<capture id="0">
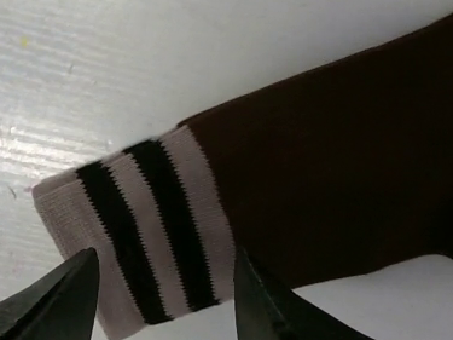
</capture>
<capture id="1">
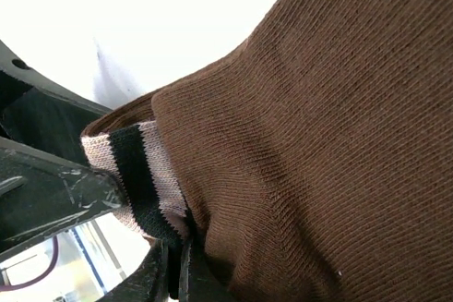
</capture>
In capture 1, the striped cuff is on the left.
